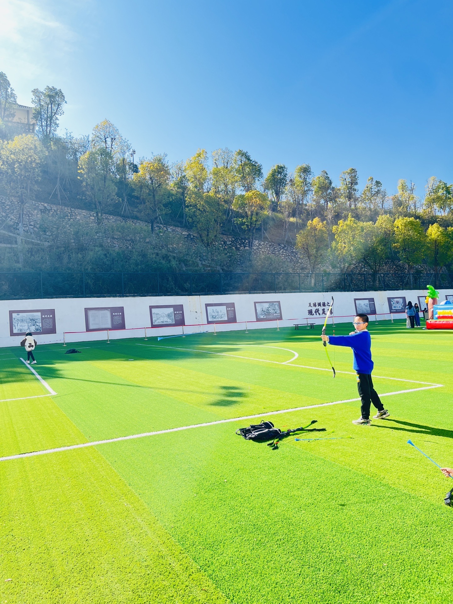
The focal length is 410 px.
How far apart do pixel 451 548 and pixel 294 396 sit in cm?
569

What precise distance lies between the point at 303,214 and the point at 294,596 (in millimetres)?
79121

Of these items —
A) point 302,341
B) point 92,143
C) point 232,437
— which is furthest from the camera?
point 92,143

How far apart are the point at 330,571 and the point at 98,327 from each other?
26.6 m

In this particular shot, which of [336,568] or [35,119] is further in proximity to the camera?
[35,119]

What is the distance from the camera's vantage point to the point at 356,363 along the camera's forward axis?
6953 mm

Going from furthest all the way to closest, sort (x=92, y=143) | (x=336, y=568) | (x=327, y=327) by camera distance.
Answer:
1. (x=92, y=143)
2. (x=327, y=327)
3. (x=336, y=568)

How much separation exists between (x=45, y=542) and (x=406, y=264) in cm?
6818

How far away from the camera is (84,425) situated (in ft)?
25.0

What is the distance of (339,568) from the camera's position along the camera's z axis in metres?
3.26

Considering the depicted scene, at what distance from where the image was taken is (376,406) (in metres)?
7.12

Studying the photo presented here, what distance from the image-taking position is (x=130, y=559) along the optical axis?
350 cm

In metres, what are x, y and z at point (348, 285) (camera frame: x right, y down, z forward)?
(15.32, -2.08, 51.41)

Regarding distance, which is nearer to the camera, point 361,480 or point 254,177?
point 361,480

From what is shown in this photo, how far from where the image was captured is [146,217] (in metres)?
54.6

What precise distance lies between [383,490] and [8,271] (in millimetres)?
38266

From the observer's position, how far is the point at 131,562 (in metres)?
3.46

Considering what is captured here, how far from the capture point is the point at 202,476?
5.10 m

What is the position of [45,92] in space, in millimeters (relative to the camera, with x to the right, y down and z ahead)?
(-27851, -32263, 62875)

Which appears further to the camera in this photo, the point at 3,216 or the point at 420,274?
the point at 420,274

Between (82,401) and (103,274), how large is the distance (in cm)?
2911

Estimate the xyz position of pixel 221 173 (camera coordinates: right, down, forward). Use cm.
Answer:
(-74, -1822, 5784)

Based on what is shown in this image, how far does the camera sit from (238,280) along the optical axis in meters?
45.1
